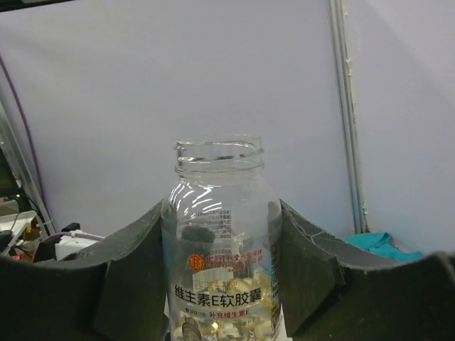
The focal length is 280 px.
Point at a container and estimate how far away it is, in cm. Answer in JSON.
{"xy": [222, 209], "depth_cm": 9.7}
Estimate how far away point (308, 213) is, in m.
1.023
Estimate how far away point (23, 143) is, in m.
0.806
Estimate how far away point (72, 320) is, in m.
0.052
